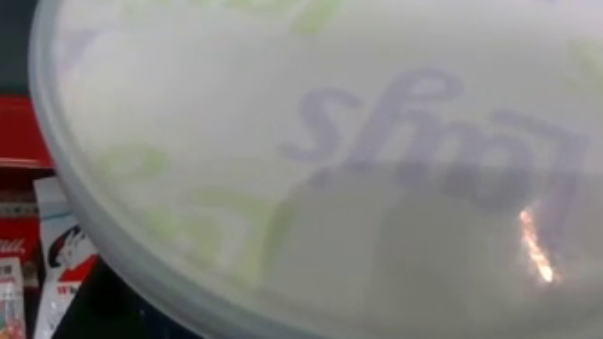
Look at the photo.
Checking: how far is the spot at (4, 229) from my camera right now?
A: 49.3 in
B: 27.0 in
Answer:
B
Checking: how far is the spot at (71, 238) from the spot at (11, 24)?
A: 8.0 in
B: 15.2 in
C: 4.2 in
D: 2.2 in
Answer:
B
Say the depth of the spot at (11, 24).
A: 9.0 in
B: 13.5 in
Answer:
B
